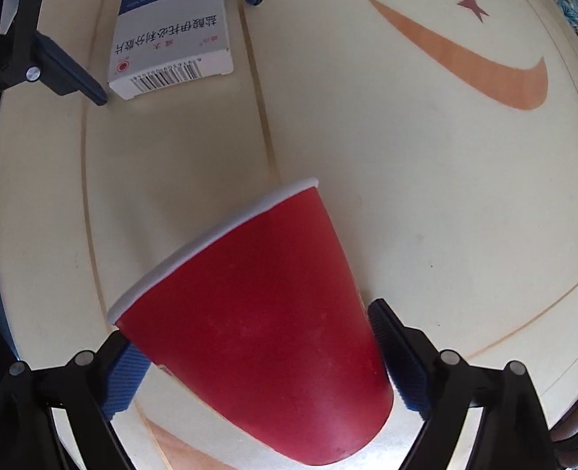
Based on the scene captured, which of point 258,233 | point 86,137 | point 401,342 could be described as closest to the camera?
point 258,233

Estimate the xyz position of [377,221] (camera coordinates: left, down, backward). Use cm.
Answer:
(-4.1, -0.6, -12.1)

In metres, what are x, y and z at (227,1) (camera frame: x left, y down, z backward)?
(0.033, -0.139, -0.113)

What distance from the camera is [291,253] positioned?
0.220 feet

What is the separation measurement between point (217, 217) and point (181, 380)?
0.237 feet

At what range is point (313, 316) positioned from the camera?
6.9cm

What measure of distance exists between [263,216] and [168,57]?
9.3 cm

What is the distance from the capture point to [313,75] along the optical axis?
0.386 ft

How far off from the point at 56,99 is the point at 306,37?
16.2 centimetres

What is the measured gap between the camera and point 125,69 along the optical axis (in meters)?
0.092

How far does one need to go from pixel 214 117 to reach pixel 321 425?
0.133 meters

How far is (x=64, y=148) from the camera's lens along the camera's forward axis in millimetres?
112

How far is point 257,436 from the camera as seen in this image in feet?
0.237

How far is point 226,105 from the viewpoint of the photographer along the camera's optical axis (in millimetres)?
116

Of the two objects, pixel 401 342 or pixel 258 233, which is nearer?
pixel 258 233

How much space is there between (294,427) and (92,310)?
121mm

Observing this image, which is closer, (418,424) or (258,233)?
(258,233)

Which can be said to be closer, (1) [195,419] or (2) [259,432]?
(2) [259,432]

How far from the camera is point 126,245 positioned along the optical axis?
11.6 centimetres

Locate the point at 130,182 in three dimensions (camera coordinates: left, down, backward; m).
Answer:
(0.078, -0.026, -0.115)

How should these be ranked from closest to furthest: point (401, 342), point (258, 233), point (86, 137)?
point (258, 233) < point (401, 342) < point (86, 137)

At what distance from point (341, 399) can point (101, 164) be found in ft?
0.493

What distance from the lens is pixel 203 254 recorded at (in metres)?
0.059
